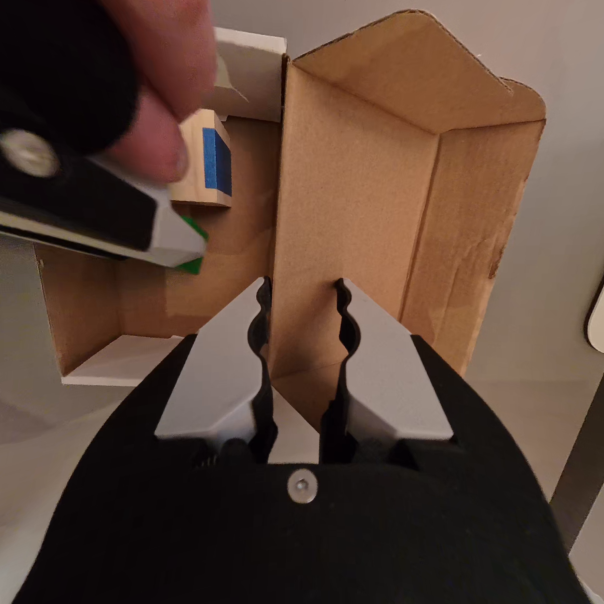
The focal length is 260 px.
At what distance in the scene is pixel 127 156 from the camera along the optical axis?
63mm

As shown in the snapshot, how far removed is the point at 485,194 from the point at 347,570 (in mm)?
179

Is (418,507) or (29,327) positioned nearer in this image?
(418,507)

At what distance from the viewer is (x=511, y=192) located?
142mm

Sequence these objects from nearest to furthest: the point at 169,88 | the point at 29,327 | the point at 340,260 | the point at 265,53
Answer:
the point at 169,88 < the point at 265,53 < the point at 340,260 < the point at 29,327

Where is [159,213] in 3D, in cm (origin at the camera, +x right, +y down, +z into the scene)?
(-3.9, -2.5, 7.4)

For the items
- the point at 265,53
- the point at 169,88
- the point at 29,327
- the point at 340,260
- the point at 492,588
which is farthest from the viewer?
the point at 29,327

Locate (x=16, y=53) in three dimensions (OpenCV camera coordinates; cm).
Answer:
(-3.9, -3.4, 3.7)

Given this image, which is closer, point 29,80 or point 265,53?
point 29,80

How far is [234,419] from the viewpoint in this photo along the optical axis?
2.58 inches

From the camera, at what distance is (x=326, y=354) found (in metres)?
0.16

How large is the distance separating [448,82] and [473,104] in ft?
0.09

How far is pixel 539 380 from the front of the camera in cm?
21.3

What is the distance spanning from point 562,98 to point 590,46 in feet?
0.09

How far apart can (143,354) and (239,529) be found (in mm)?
145

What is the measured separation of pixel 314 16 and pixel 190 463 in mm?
208

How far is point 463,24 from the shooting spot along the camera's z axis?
144 millimetres

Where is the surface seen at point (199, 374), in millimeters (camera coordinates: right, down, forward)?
(-30, 21, 77)

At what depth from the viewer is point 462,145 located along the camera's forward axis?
0.15 metres

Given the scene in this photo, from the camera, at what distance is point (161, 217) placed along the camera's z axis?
0.07m

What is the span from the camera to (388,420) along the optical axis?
6.4cm

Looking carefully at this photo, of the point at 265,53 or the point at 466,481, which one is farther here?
the point at 265,53

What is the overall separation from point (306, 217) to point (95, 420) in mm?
227
